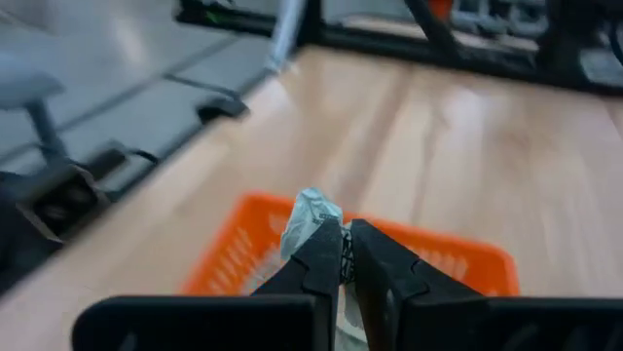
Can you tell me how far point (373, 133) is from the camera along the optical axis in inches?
13.44

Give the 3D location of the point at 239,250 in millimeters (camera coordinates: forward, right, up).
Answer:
(187, -43, -42)

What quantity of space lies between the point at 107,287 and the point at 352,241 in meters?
0.192

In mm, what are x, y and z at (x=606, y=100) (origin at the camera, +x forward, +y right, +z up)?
(397, 374, 99)

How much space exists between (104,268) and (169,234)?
0.154 feet

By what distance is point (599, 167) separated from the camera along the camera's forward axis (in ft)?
0.991

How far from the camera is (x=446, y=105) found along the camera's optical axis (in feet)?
1.267

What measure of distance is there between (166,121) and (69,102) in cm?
63.5

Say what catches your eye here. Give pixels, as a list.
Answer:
- sachet [311,219]

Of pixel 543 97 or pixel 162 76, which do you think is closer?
pixel 543 97

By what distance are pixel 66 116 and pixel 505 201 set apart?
2106 mm

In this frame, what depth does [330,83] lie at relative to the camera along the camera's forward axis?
429 mm

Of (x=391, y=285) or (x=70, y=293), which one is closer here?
(x=391, y=285)

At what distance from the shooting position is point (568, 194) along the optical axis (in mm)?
275

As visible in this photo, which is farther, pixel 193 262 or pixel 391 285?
pixel 193 262

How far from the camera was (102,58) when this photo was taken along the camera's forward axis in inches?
87.33

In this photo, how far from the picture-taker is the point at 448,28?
441mm

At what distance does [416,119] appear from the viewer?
0.363 m
